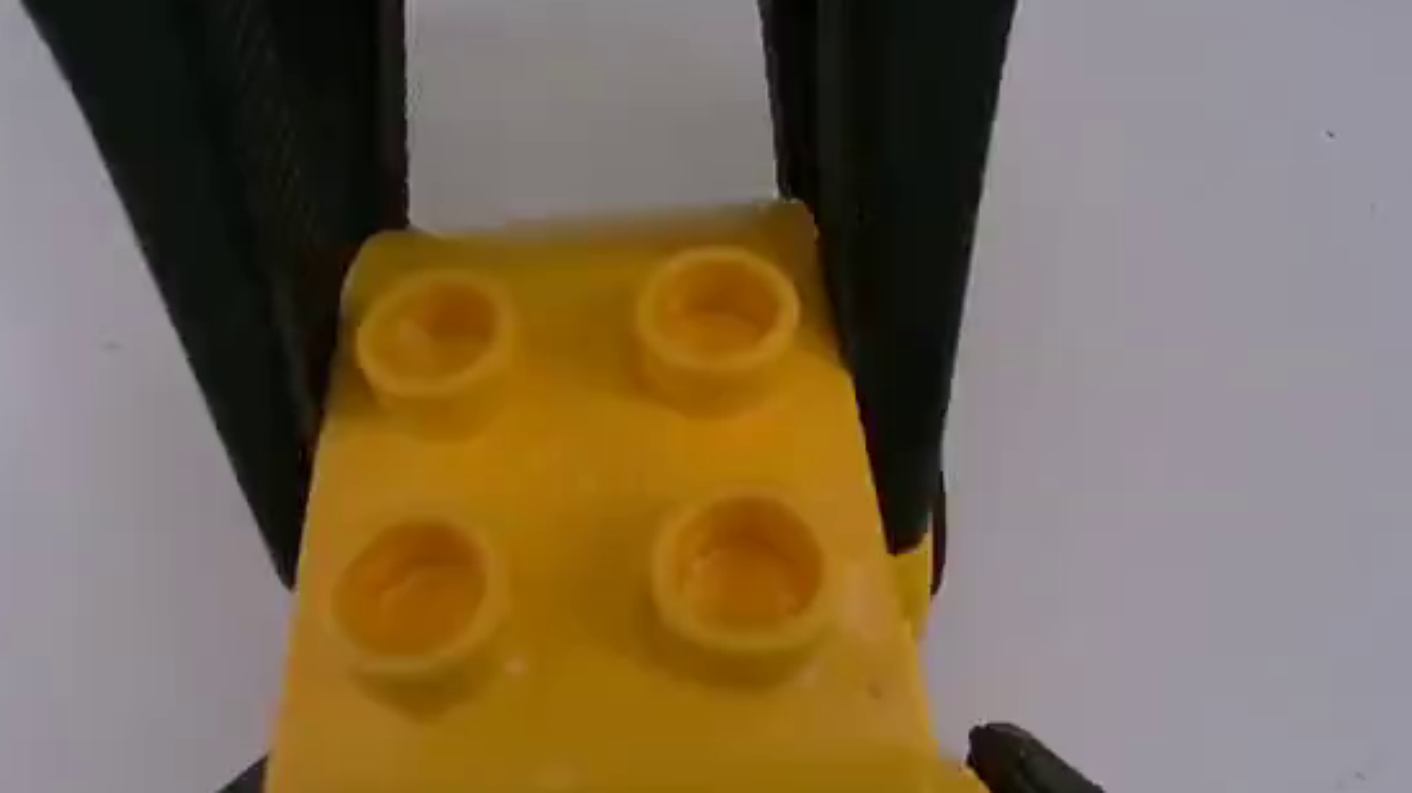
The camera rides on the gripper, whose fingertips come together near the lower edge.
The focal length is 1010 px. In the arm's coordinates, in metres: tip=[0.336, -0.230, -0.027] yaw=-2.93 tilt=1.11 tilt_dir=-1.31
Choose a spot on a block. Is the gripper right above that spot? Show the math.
Block: pixel (578, 487)
Spot straight below the gripper: (655, 784)
Gap right in the image ~ -0.001 m
Gap up in the image ~ 0.006 m
Image right, in the arm's axes = (cos(yaw), sin(yaw)) = (cos(-2.93), sin(-2.93)) = (-0.978, -0.210)
Image up, in the arm's axes = (-sin(yaw), cos(yaw)) = (0.210, -0.978)
Move = gap right * image right + gap up * image up = -0.001 * (-0.978, -0.210) + 0.006 * (0.210, -0.978) = (0.002, -0.006) m
New position = tip + move = (0.336, -0.230) + (0.002, -0.006) = (0.338, -0.236) m
Length of the move = sqrt(0.002**2 + (-0.006)**2) = 0.006 m
Lined up (within 0.02 m)? 0.006 < 0.02, so yes
